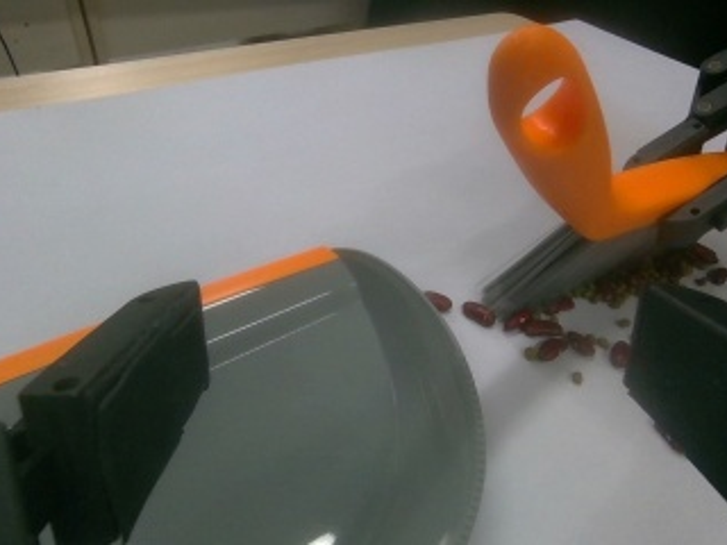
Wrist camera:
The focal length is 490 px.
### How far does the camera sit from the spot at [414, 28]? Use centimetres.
57.3

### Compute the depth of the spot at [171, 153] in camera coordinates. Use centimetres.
29.3

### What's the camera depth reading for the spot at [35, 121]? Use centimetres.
30.0

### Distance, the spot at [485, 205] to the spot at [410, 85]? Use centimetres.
16.5

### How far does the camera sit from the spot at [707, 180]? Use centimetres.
19.2

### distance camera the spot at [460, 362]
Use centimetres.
16.9

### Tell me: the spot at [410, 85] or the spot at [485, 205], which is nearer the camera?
spot at [485, 205]

